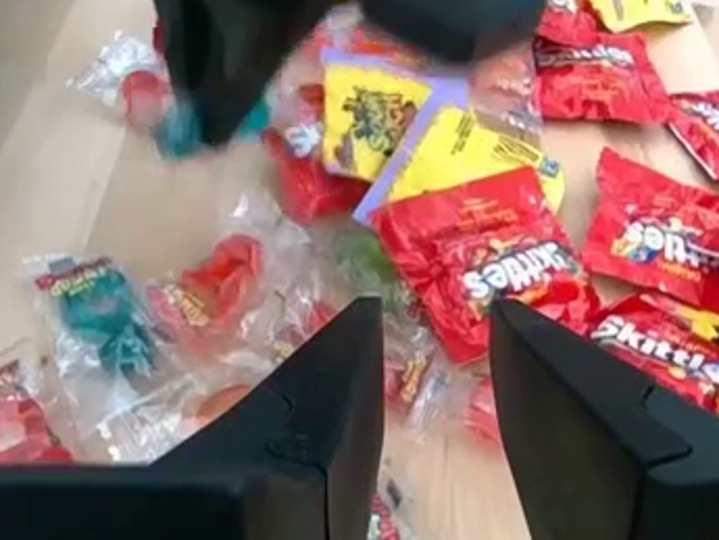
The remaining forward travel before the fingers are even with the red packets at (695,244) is 17.6 centimeters.
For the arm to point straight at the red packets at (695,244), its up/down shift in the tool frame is 6.0 centimeters down.
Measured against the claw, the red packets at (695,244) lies right.
